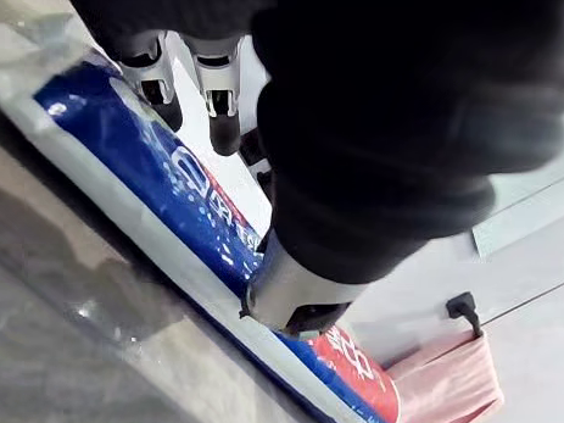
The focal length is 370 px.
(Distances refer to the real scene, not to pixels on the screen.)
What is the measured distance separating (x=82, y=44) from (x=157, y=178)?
0.152 ft

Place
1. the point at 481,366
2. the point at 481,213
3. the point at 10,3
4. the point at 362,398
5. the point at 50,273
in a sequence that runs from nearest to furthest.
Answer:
the point at 481,213 < the point at 50,273 < the point at 10,3 < the point at 362,398 < the point at 481,366

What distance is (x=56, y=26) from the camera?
9.9cm

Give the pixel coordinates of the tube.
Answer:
(160, 179)

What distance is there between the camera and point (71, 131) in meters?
0.089

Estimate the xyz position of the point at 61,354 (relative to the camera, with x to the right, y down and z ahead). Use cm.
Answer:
(-4.2, 2.7, 6.9)

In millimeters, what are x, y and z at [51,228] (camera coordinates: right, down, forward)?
(-56, 4, 88)

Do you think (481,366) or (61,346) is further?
(481,366)

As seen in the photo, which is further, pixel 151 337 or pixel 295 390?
pixel 295 390

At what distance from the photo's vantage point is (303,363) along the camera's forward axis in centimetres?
13.6

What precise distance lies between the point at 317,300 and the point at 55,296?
0.194 ft

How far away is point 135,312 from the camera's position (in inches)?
3.94

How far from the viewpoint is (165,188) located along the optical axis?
0.101 meters

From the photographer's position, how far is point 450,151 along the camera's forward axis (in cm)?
5.1

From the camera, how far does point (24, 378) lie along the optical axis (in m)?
0.062

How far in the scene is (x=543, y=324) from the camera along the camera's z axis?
37.70 inches
